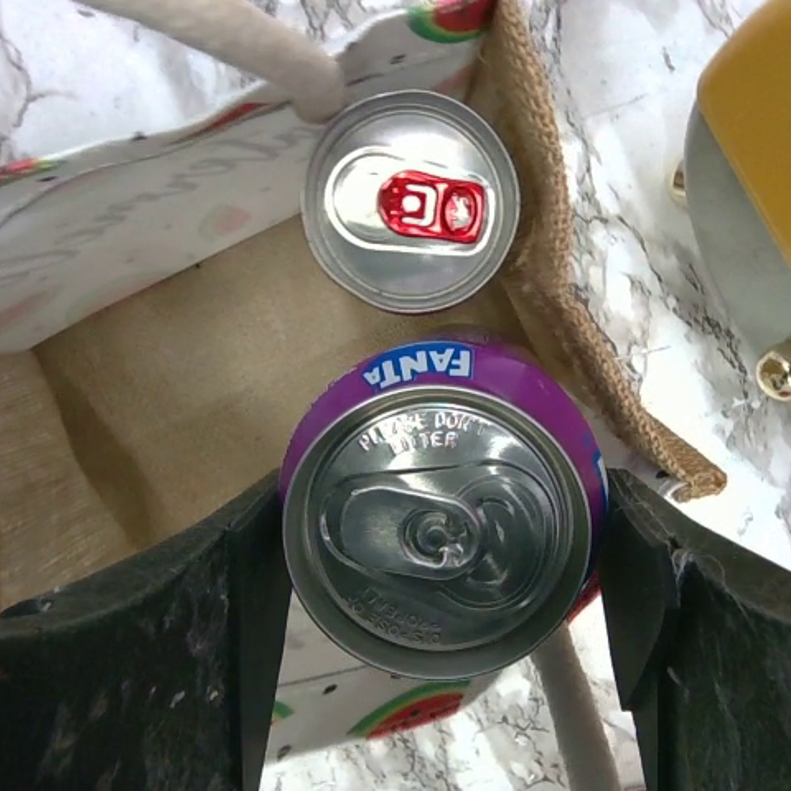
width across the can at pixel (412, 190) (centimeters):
5.0
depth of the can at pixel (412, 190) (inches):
5.9
